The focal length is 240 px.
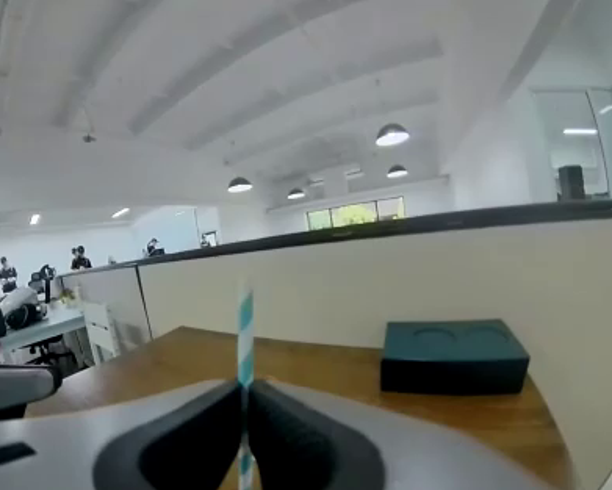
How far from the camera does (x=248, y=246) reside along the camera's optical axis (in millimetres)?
649

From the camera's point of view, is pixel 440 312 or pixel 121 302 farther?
pixel 121 302

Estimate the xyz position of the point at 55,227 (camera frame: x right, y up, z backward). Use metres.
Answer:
(-5.396, 0.495, -3.384)

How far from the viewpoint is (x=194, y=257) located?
0.726 m

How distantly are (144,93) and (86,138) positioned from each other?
1.099 metres

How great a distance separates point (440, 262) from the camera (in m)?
0.473

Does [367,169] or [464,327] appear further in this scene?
[367,169]

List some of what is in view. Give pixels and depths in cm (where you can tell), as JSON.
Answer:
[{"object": "teal-and-white striped straw", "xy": [243, 329]}, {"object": "box", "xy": [454, 356], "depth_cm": 34.2}]

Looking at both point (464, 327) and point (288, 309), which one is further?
point (288, 309)

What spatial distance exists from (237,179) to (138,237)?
2.795m

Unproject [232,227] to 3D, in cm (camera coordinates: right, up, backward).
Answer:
(-168.7, 41.6, -528.9)

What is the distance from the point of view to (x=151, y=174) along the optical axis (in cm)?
371.3

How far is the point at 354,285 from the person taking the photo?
543mm

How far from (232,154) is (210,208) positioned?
4.466 ft

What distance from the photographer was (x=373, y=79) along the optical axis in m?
3.573

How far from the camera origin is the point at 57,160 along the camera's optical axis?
2.315 metres

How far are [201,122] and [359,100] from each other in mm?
2905

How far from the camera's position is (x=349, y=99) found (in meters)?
4.021
